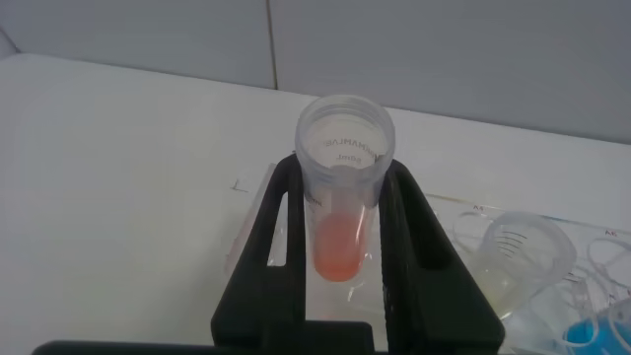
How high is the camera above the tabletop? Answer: about 9.2 in
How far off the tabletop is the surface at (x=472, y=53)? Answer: about 2.9 in
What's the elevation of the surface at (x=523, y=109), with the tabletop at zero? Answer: about 0.8 in
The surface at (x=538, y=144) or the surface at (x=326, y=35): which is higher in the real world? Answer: the surface at (x=326, y=35)
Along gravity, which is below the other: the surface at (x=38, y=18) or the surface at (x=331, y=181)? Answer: the surface at (x=38, y=18)
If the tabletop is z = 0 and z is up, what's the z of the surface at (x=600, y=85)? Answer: about 2.3 in
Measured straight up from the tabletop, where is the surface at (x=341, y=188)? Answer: about 5.7 in
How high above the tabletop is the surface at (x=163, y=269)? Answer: about 0.0 in
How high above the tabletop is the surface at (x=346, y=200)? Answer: about 5.5 in
